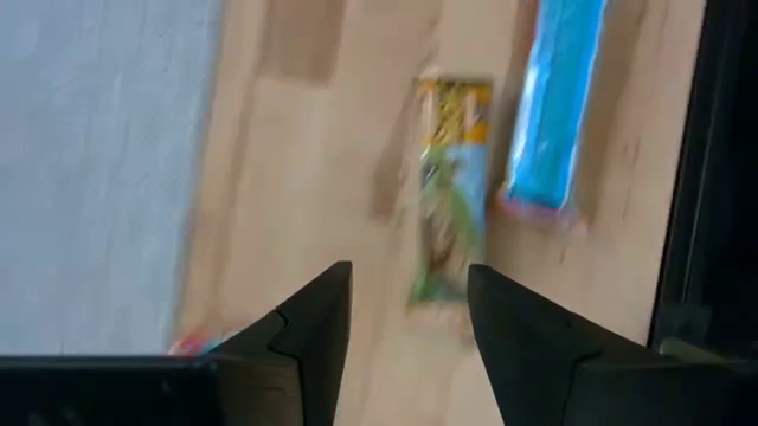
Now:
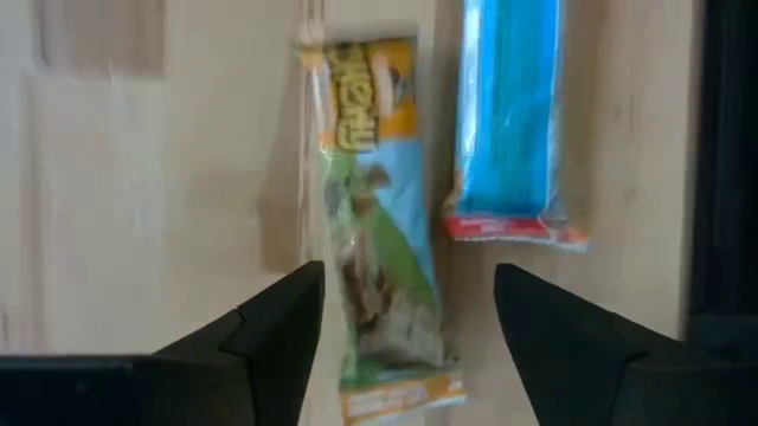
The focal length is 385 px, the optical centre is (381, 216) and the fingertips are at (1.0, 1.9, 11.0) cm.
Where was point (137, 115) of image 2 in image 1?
[310, 110]
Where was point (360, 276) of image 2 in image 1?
[435, 228]
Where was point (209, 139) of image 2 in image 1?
[351, 131]
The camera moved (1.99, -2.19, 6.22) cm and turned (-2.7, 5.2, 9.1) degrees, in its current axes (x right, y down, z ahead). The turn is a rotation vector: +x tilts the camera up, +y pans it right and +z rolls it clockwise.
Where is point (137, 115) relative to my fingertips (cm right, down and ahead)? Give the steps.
Same point in image 1: (310, 110)
Lens distortion: small
With the camera's turn undone = (310, 110) rotated by (2.7, -5.2, -9.1) degrees = (254, 103)
Shift in x = 254 - 137 = 117 px
Pixels from centre = 254 - 381 = -127 px
Depth = (focal length × move right - pixels from centre × move ahead) / shift = (385 × 1.99 - (-127) × 6.22) / 117 = (766.15 - (-789.94)) / 117 = 1556.09 / 117 = 13.3 cm
Right of the camera = (x - centre x) × depth / focal length = (137 - 381) × 13.3 / 385 = -8.4 cm
Down from the camera = (y - centre y) × depth / focal length = (115 - 216) × 13.3 / 385 = -3.5 cm
From the fingertips = (right, down, depth) - fingertips = (-8.4, -3.5, 13.3) - (1.0, 1.9, 11.0) = (-9.4, -5.4, 2.3) cm
If I closed now, would that point be between the fingertips? no
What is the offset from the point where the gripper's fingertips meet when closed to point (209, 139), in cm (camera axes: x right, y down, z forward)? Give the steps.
Same point in image 1: (351, 131)
Lens distortion: small
With the camera's turn undone = (351, 131) rotated by (2.7, -5.2, -9.1) degrees = (300, 119)
Shift in x = 300 - 209 = 91 px
Pixels from centre = 300 - 381 = -81 px
Depth = (focal length × move right - pixels from centre × move ahead) / shift = (385 × 1.99 - (-81) × 6.22) / 91 = (766.15 - (-503.82)) / 91 = 1269.97 / 91 = 14.0 cm
Right of the camera = (x - centre x) × depth / focal length = (209 - 381) × 14.0 / 385 = -6.3 cm
Down from the camera = (y - centre y) × depth / focal length = (139 - 216) × 14.0 / 385 = -2.8 cm
From the fingertips = (right, down, depth) - fingertips = (-6.3, -2.8, 14.0) - (1.0, 1.9, 11.0) = (-7.3, -4.7, 3.0) cm
If I closed now, would that point be between the fingertips? no
